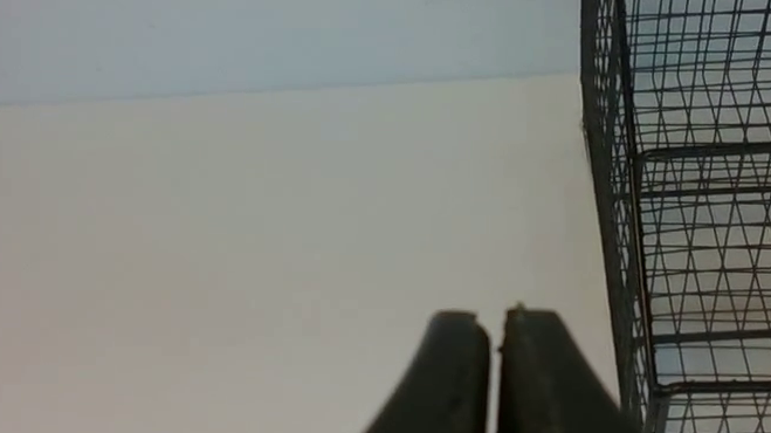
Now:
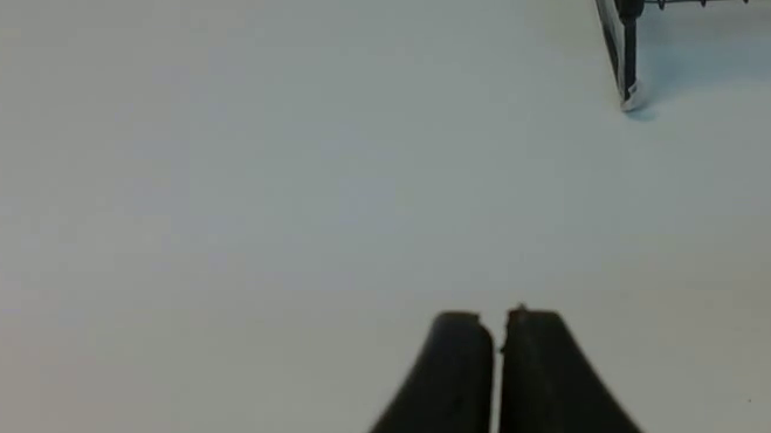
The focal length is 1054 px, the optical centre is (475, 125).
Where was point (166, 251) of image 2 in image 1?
out of view
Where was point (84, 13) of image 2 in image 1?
[184, 369]
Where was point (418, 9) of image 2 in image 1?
hidden
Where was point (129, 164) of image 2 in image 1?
out of view
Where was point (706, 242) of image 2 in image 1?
out of view
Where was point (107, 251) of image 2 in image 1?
out of view
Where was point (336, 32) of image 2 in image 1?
hidden
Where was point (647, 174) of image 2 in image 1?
out of view
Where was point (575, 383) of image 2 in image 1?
on the gripper
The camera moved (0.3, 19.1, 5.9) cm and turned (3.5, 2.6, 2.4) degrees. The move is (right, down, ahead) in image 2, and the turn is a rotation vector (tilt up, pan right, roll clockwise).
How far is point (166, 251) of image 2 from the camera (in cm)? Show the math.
Same point in image 1: out of view, so can't triangulate
Depth ≈ 31.7 cm
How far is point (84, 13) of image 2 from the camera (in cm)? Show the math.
Same point in image 1: (184, 369)
Lens distortion: small
With the camera's turn undone = (184, 369) rotated by (-3.5, -2.6, -2.4) degrees = (139, 455)
Disparity in y = 455 − 13 = 442 px
Pixels from centre = 455 − 125 = 330 px
Depth = (focal length × move down − pixels from centre × move ahead) ÷ disparity = (1054 × 19.1 − 330 × 5.9) ÷ 442 = (20131.4 − 1947) ÷ 442 = 18184.4 ÷ 442 = 41.1 cm
